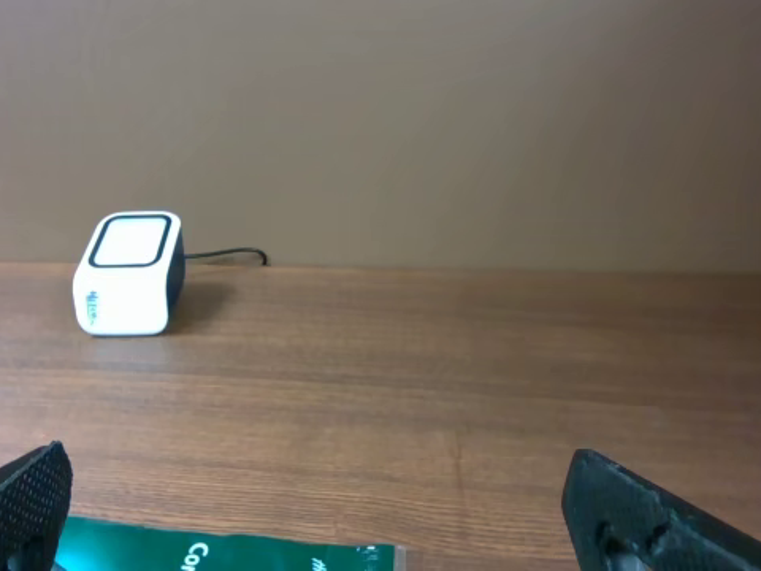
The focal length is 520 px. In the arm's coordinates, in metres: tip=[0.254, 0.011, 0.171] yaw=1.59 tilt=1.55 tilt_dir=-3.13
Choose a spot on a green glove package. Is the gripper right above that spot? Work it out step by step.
Green glove package: at (102, 546)
Where the gripper would land: below the picture
Offset right in the picture ~ -0.120 m
Offset up in the picture ~ 0.118 m
Picture right, in the arm's axes = (cos(yaw), sin(yaw)) = (cos(1.59), sin(1.59)) = (-0.019, 1.000)
Picture up, in the arm's axes = (-sin(yaw), cos(yaw)) = (-1.000, -0.019)
Move = offset right * picture right + offset up * picture up = -0.120 * (-0.019, 1.000) + 0.118 * (-1.000, -0.019) = (-0.116, -0.122) m
Target = tip + move = (0.254, 0.011) + (-0.116, -0.122) = (0.138, -0.111) m
Length of the move = sqrt((-0.116)**2 + (-0.122)**2) = 0.168 m
Lined up (within 0.02 m)? 0.168 >= 0.02, so no
